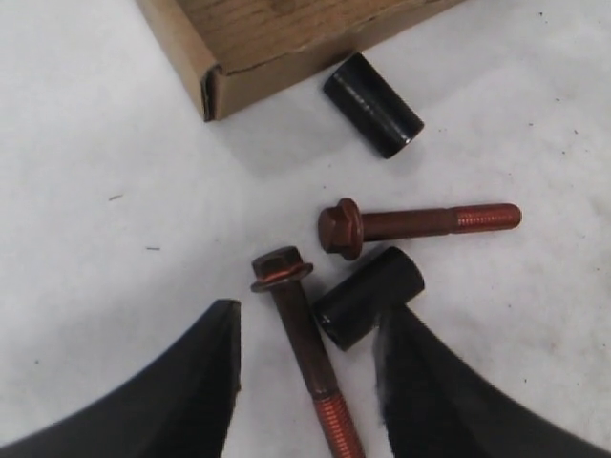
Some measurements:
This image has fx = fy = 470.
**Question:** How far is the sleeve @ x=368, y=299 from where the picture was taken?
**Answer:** roughly 14.7cm

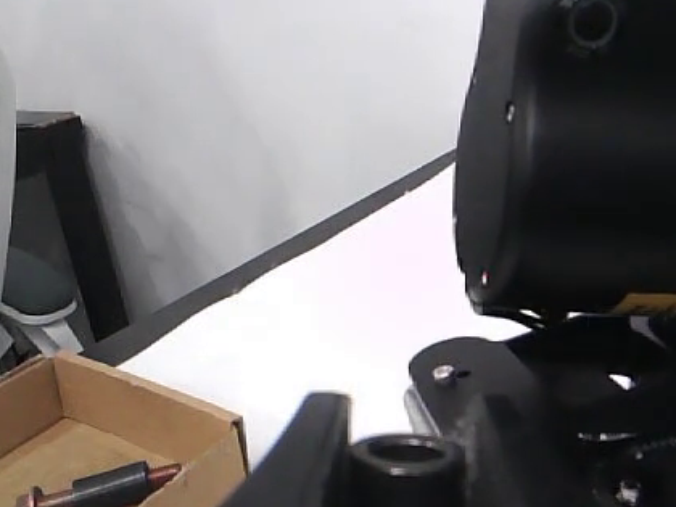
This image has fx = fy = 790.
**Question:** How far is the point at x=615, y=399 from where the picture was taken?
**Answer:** roughly 17.9cm

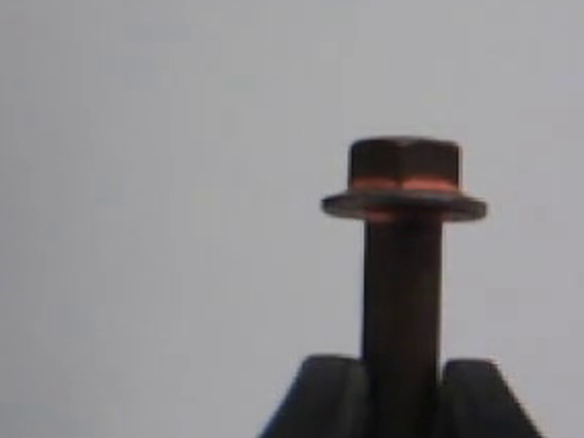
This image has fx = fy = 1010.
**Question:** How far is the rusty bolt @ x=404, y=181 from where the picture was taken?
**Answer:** roughly 12.3cm

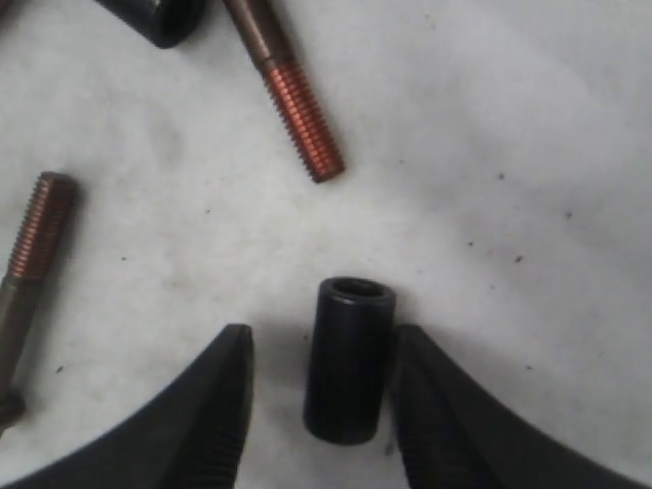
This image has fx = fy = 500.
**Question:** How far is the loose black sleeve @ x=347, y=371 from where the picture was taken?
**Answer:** roughly 11.1cm

